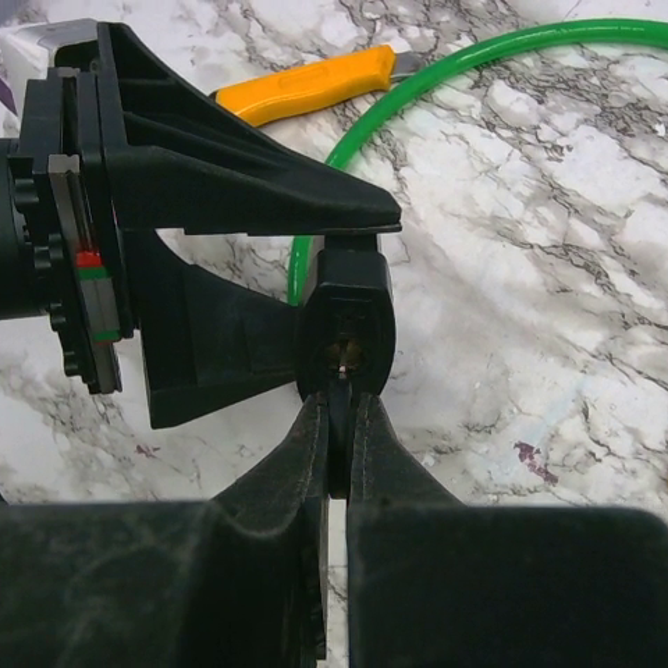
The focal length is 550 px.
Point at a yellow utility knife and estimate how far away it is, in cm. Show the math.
Position in the image: (305, 89)
Endpoints: (312, 62), (324, 108)
Size in the image = √((324 - 312)² + (108 - 62)²) = 48 px
Real size ≈ 2.9 cm
Depth = focal length × real size / size in the image = 550 × 2.9 / 48 = 33.2 cm
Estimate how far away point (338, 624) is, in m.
0.251
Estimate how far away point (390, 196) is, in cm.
16.8
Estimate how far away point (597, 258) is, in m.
0.285
